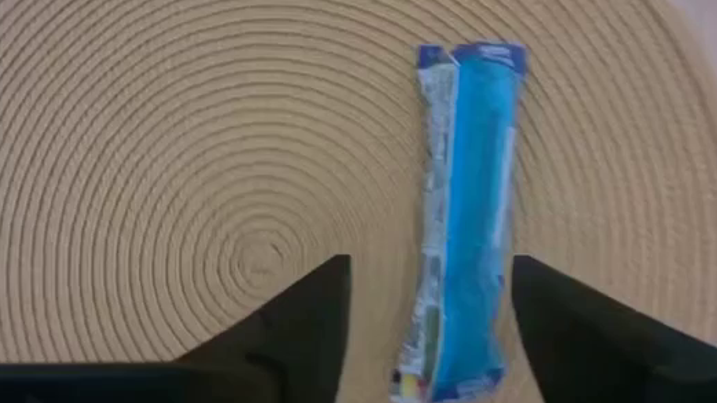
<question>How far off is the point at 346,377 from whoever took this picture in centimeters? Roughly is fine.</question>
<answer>17 centimetres</answer>
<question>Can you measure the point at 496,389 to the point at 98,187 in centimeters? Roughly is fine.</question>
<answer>17 centimetres</answer>
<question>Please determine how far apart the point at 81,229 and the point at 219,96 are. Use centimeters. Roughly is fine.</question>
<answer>7 centimetres</answer>
